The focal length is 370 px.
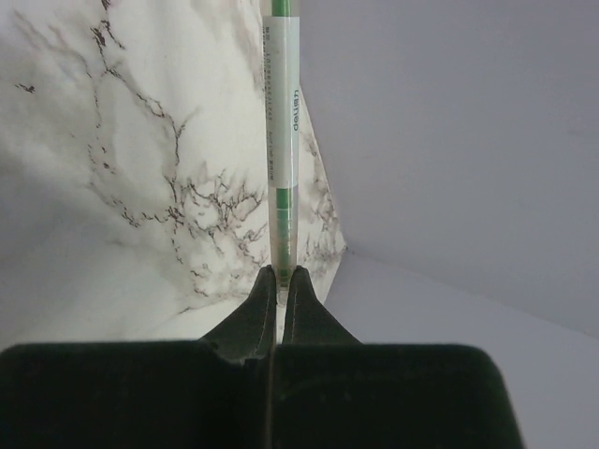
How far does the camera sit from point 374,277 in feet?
1.927

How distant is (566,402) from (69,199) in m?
0.606

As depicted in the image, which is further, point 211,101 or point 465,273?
point 465,273

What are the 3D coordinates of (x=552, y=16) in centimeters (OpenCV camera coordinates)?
(10.6, -8.9, 15.3)

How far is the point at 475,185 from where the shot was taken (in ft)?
0.943

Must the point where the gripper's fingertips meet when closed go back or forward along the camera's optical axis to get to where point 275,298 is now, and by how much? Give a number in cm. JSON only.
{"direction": "back", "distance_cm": 4.1}

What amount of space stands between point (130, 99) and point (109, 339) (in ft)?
0.316

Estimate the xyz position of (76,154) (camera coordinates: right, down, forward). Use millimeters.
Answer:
(-70, -22, 113)

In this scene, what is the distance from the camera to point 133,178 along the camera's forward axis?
137 mm

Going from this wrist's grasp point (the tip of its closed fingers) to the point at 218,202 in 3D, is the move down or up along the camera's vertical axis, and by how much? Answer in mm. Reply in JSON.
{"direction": "up", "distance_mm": 32}

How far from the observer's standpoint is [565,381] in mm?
486

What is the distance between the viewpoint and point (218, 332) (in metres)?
0.083

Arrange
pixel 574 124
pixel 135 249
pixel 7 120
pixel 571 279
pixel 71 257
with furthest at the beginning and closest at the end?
pixel 571 279
pixel 574 124
pixel 135 249
pixel 71 257
pixel 7 120

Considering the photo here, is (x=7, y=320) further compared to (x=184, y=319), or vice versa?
(x=184, y=319)

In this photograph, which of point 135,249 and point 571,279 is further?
point 571,279

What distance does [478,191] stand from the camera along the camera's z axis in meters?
0.293

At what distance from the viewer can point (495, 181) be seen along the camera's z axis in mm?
271

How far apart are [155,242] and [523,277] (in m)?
0.408

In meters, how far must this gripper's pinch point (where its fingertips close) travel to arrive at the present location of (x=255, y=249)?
0.112

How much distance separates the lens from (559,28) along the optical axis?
15.7 cm

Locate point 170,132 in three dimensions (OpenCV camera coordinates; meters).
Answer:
(-0.053, -0.038, 0.148)

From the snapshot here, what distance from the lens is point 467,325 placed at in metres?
0.534

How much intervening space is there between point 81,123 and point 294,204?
71 mm

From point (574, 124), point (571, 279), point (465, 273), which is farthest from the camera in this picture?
point (465, 273)

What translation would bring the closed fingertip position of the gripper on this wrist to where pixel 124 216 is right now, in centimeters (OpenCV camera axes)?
(-6.1, -2.3, -1.0)

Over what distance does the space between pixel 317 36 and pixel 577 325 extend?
51.1 centimetres

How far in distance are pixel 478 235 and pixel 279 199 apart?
0.304m
